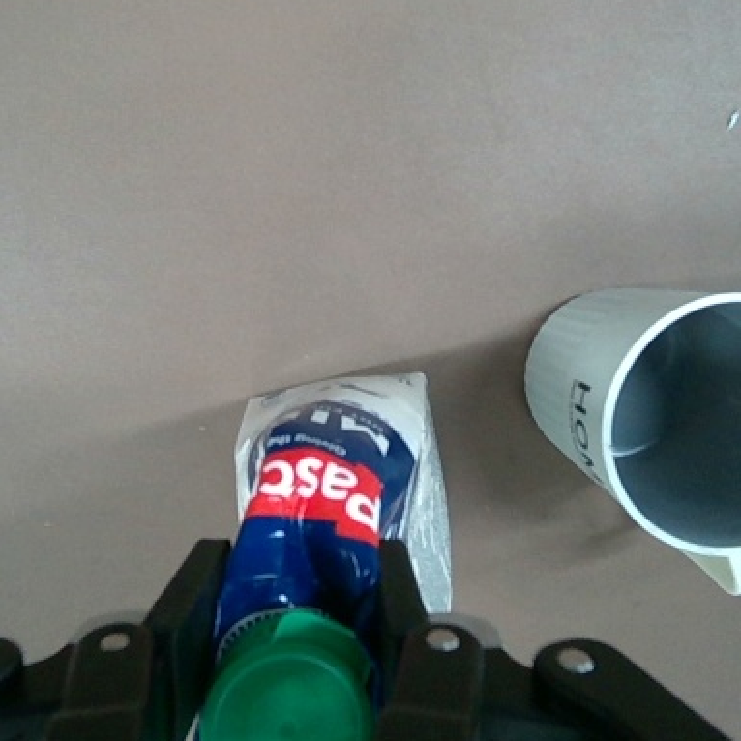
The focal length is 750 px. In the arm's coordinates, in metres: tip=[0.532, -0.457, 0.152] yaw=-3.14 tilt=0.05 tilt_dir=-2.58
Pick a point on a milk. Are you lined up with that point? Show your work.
Milk: pixel (335, 494)
Going straight down, the gripper lands at: (297, 611)
Error right in the image ~ 0.009 m
Error up in the image ~ 0.024 m
Image right, in the arm's axes = (cos(yaw), sin(yaw)) = (cos(-3.14), sin(-3.14)) = (-1.000, -0.002)
Image up, in the arm's axes = (-sin(yaw), cos(yaw)) = (0.002, -1.000)
Move = error right * image right + error up * image up = 0.009 * (-1.000, -0.002) + 0.024 * (0.002, -1.000) = (-0.009, -0.024) m
New position = tip + move = (0.532, -0.457) + (-0.009, -0.024) = (0.523, -0.481) m
Distance to move = sqrt((-0.009)**2 + (-0.024)**2) = 0.026 m
Lined up (within 0.02 m)? 0.026 >= 0.02, so no
